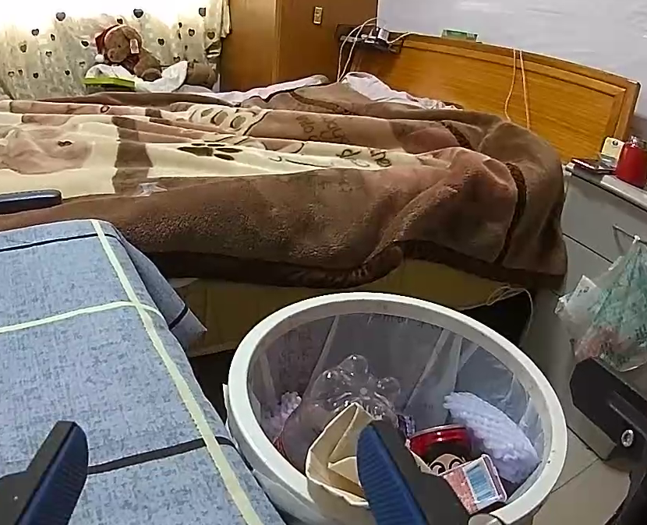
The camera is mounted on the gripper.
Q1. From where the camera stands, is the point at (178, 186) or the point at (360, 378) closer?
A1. The point at (360, 378)

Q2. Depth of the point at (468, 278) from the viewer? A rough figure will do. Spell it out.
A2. Thirty-eight inches

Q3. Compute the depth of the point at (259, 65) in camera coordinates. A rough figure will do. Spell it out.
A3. Eighty-six inches

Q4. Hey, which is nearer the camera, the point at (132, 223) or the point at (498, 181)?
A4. The point at (132, 223)

